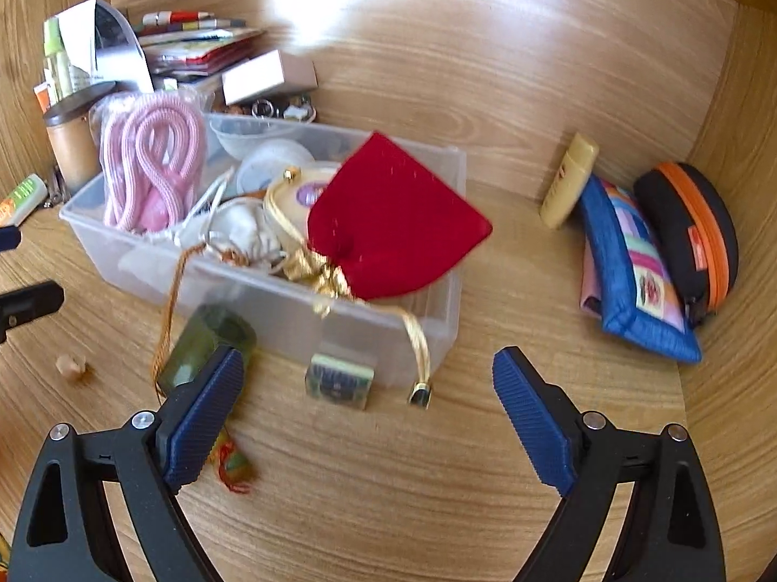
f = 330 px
The small green box at (340, 379) lies at a distance from the blue pouch at (637, 271) of about 0.22 m.
For the small green box, the width is 0.03 m.
The small green box is at a depth of 0.17 m.
